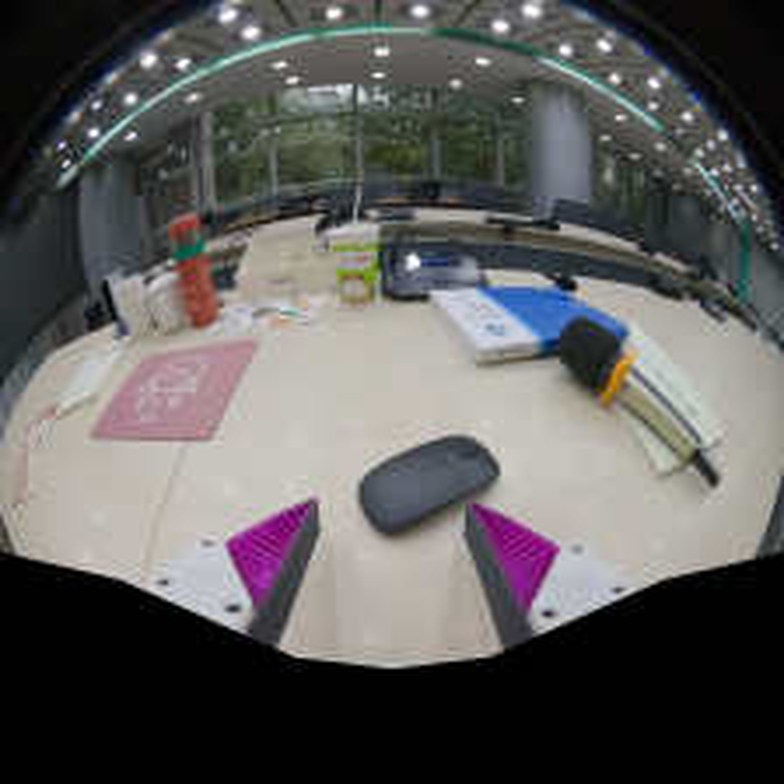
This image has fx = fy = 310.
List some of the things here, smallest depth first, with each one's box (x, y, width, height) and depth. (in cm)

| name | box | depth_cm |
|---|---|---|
| black computer mouse | [357, 434, 143, 98] | 21.7 |
| microphone with black foam | [556, 318, 165, 168] | 29.0 |
| pink mouse pad | [91, 340, 168, 101] | 33.4 |
| blue and white box | [430, 287, 200, 77] | 39.5 |
| red bottle | [168, 214, 49, 115] | 42.5 |
| white container | [326, 220, 56, 84] | 43.4 |
| white container | [147, 273, 39, 59] | 45.0 |
| white container | [234, 234, 102, 67] | 57.6 |

